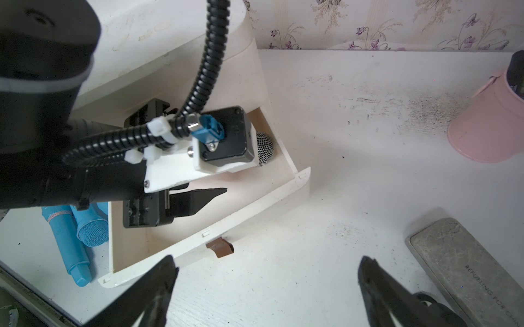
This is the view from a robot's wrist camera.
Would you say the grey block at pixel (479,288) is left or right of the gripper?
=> Right.
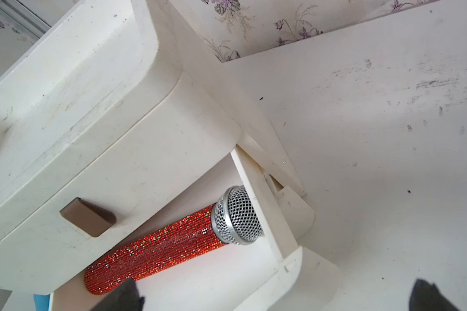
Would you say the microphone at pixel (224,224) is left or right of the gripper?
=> Left.
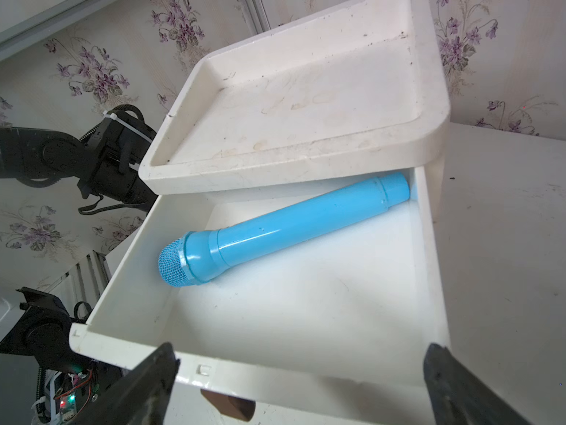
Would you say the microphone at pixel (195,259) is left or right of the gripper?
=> Left.
